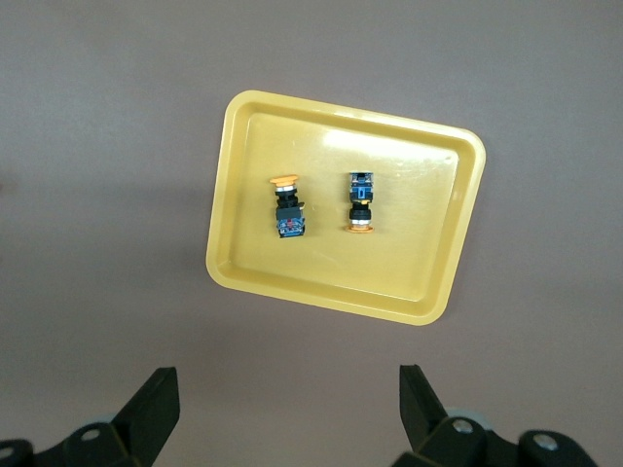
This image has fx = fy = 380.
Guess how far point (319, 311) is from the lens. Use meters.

0.546 m

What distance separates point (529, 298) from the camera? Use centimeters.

51.9 cm

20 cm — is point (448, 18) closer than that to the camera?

no

